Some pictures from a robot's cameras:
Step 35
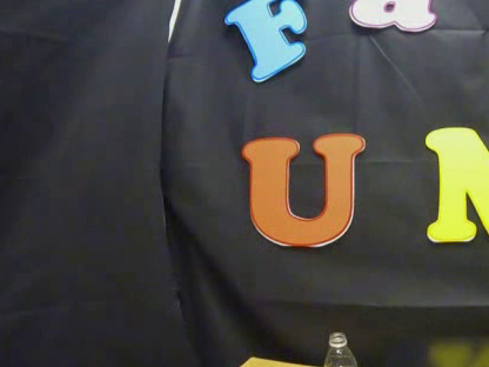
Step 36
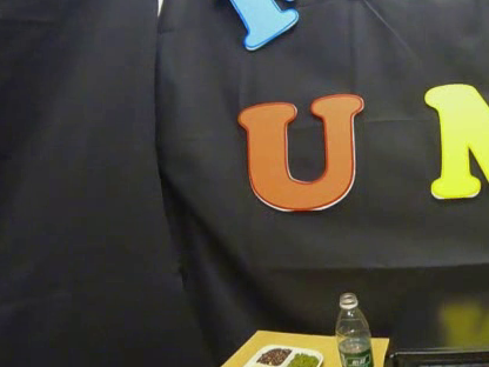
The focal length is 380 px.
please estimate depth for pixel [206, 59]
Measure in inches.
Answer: 38.4
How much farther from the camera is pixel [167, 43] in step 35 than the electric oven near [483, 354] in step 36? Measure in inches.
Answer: 26.6
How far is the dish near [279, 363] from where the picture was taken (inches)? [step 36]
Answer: 26.5
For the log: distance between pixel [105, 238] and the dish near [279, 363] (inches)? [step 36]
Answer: 20.0
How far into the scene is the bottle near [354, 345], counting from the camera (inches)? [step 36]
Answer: 21.9
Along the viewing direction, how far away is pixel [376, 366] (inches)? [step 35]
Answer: 29.5
